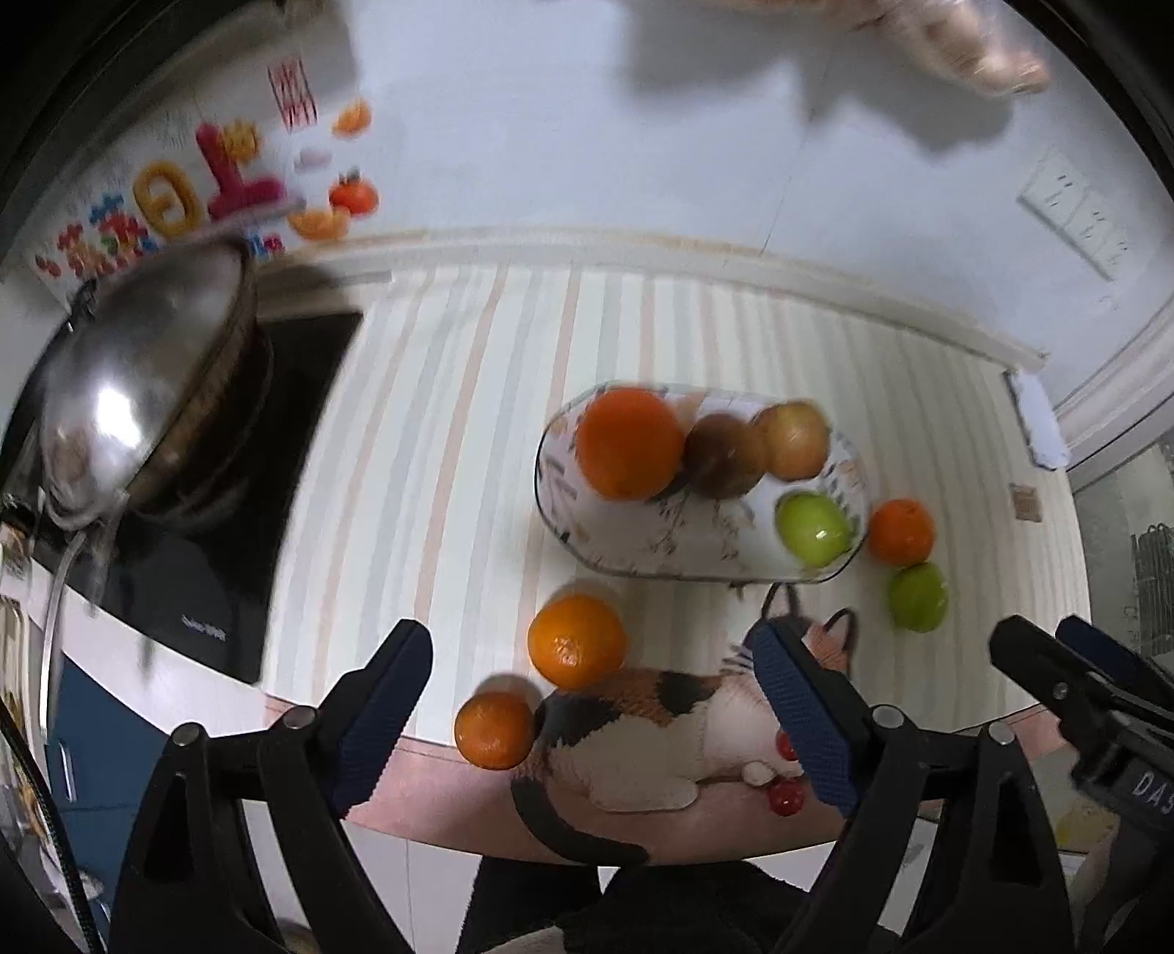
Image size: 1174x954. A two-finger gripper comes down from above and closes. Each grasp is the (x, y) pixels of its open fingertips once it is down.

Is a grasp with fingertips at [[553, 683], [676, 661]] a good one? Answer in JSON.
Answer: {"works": false, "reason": "finger_hits_object"}

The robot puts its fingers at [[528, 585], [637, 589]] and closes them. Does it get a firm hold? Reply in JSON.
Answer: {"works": false, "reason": "slips"}

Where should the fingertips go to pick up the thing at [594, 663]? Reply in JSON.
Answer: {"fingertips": [[516, 647], [639, 636]]}

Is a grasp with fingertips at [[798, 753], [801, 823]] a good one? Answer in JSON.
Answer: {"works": false, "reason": "slips"}

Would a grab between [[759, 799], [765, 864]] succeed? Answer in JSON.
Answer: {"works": false, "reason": "finger_hits_object"}

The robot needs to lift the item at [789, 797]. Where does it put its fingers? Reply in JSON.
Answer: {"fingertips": [[763, 822], [801, 768]]}

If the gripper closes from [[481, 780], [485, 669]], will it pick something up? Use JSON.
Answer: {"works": true}

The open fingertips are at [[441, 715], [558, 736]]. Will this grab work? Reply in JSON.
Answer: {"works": true}

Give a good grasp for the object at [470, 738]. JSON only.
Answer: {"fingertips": [[464, 685], [535, 768]]}

